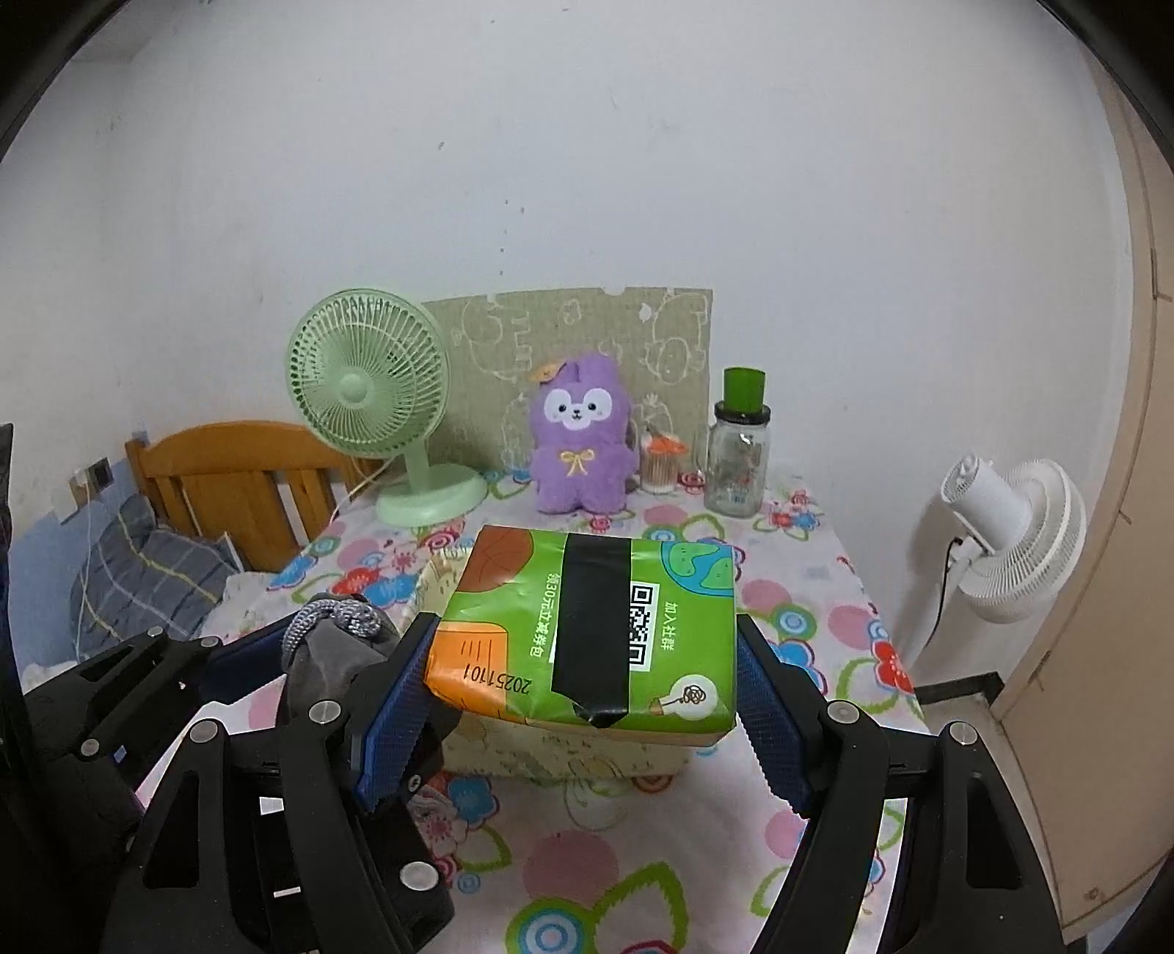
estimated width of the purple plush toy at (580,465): 12.6 cm
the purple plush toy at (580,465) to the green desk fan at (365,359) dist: 29.7 cm
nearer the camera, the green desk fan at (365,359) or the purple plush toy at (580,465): the green desk fan
